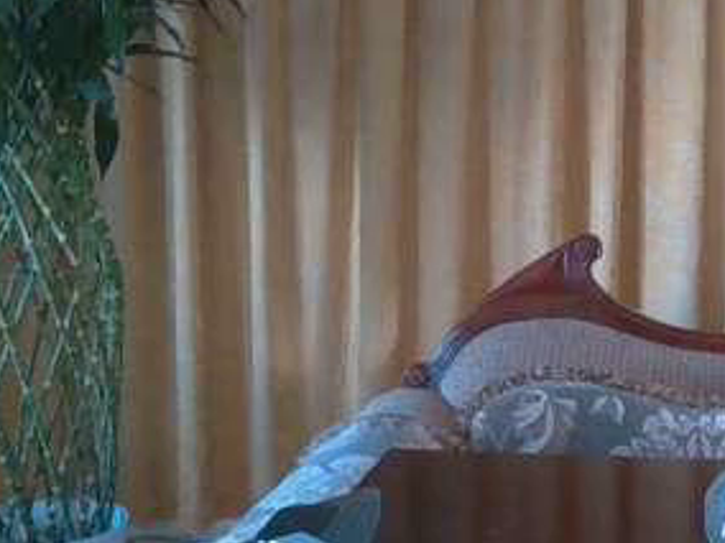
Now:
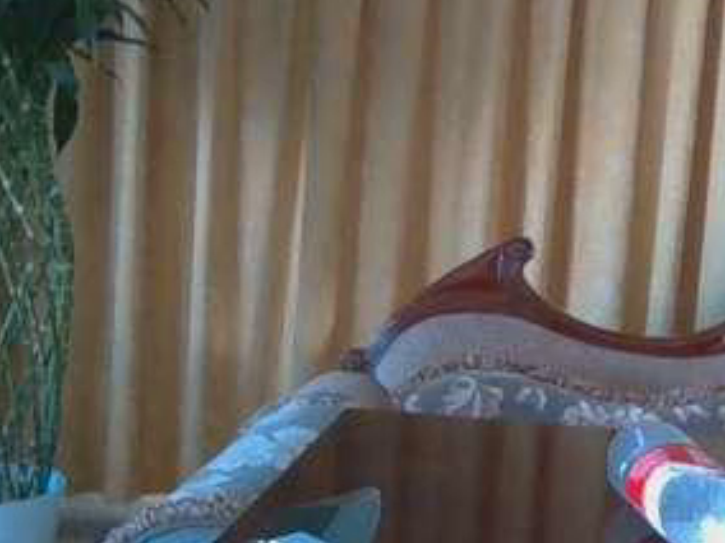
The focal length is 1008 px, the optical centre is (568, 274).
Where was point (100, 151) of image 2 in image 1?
[149, 171]
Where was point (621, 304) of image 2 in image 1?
[698, 300]
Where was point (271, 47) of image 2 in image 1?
[316, 52]
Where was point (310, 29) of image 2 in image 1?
[354, 30]
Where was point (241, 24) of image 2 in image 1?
[284, 30]
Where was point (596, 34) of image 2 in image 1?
[654, 13]
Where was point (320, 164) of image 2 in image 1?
[373, 170]
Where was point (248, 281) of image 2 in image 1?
[308, 297]
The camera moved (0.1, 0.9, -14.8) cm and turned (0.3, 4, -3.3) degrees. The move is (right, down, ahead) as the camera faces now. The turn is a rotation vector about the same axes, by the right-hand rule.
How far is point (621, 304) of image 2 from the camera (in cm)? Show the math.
Match in image 1: (698, 300)
Lens distortion: small
Corrected for the turn = (698, 300) rotated by (-0.3, -4, 3.3) degrees = (625, 310)
Shift in y = 310 - 304 = 6 px, too small to triangulate
Depth ≈ 263.0 cm
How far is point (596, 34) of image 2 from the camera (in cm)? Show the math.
Match in image 1: (654, 13)
Lens distortion: small
Corrected for the turn = (654, 13) rotated by (-0.3, -4, 3.3) degrees = (598, 23)
Shift in y = 23 - 34 = -11 px
Pixels from centre = 23 - 274 = -251 px
Depth = (focal length × move down - pixels from centre × move ahead) / shift = (1008 × 0.9 - (-251) × (-14.8)) / (-11) = (907.2 - 3714.8) / (-11) = -2807.6 / (-11) = 255.2 cm
